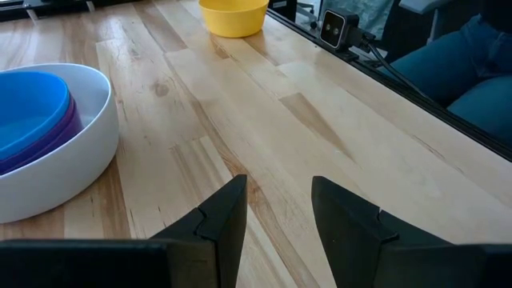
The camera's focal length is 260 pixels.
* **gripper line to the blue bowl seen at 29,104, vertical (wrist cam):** up: 0.9 cm
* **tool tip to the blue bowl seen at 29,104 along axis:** 15.1 cm
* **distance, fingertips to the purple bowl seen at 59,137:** 18.5 cm
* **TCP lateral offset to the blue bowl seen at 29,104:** left: 23.4 cm
